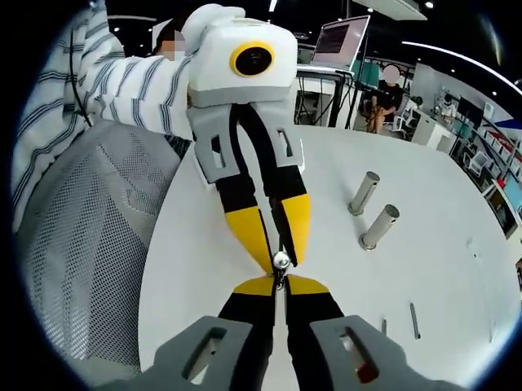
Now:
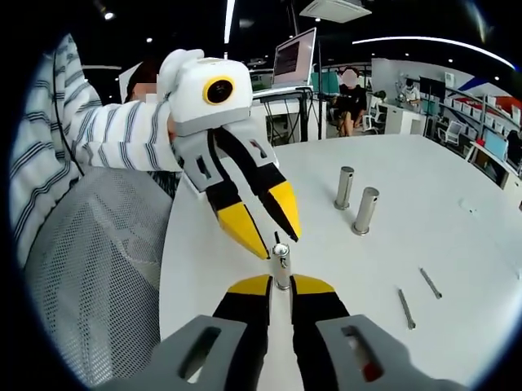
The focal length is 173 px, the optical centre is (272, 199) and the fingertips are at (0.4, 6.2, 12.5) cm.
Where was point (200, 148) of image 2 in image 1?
[218, 125]
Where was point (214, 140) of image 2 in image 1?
[238, 118]
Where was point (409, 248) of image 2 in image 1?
[407, 277]
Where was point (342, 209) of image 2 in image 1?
[355, 215]
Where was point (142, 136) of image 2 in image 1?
[158, 96]
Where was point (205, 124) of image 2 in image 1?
[229, 97]
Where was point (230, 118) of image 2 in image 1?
[261, 96]
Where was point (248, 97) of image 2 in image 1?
[288, 75]
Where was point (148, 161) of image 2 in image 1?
[160, 123]
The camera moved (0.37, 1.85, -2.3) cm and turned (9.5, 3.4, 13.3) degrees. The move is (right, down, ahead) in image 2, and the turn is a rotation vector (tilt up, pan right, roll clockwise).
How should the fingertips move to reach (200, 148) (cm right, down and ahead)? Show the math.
Same point in image 1: (218, 125)
Lens distortion: too large to triangulate
Depth ~ 13.7 cm
Right of the camera ~ -6.3 cm
Down from the camera ~ -4.4 cm
From the fingertips = (right, down, depth) - fingertips = (-6.3, -4.4, 13.7) - (0.4, 6.2, 12.5) = (-6.7, -10.6, 1.2) cm
Would the fingertips close on that exact spot? no
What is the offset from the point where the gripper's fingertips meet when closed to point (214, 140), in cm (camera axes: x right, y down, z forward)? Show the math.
Same point in image 1: (238, 118)
Lens distortion: too large to triangulate
Depth ~ 17.2 cm
Right of the camera ~ -6.2 cm
Down from the camera ~ -6.4 cm
From the fingertips = (right, down, depth) - fingertips = (-6.2, -6.4, 17.2) - (0.4, 6.2, 12.5) = (-6.6, -12.6, 4.7) cm
Would the fingertips close on that exact spot? no
